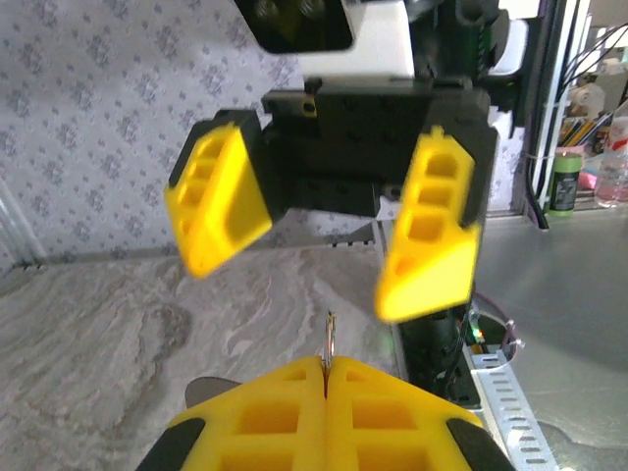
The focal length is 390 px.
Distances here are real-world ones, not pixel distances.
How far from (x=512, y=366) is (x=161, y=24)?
0.696 metres

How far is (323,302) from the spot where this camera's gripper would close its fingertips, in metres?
0.490

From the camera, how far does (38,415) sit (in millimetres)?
458

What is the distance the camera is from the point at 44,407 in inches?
18.38

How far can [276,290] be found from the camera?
0.613 metres

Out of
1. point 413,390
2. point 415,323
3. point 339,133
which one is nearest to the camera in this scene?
point 413,390

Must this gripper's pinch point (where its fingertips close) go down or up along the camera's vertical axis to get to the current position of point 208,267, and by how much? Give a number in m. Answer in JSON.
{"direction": "up", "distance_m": 0.022}

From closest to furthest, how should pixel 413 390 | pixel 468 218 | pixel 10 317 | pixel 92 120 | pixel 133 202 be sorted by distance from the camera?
1. pixel 413 390
2. pixel 468 218
3. pixel 10 317
4. pixel 92 120
5. pixel 133 202

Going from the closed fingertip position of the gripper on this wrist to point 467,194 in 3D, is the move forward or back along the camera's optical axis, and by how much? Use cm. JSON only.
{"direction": "forward", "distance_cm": 2.7}

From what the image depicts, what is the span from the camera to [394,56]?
0.162 meters

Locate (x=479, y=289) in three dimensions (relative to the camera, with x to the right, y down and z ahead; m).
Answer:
(0.237, 0.079, 0.565)

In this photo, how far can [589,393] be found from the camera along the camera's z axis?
1.340ft

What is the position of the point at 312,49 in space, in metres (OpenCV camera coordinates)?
(-0.002, -0.071, 0.146)

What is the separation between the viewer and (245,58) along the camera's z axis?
2.042 feet

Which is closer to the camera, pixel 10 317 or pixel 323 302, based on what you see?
pixel 323 302

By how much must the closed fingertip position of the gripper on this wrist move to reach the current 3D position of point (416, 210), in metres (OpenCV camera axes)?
(0.030, -0.043, 0.031)

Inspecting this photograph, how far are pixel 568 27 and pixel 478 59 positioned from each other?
449 mm

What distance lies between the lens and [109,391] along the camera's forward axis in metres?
0.477

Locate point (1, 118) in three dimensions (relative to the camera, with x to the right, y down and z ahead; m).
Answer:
(-0.566, -0.210, 0.679)

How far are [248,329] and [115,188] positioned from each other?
42.5cm

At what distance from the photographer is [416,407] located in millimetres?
67

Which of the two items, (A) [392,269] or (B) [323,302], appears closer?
(A) [392,269]

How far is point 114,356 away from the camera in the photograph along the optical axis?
527 mm

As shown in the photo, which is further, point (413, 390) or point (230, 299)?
point (230, 299)

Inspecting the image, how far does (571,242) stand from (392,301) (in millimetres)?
658

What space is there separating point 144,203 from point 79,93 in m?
0.220

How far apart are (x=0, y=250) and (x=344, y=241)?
0.702m
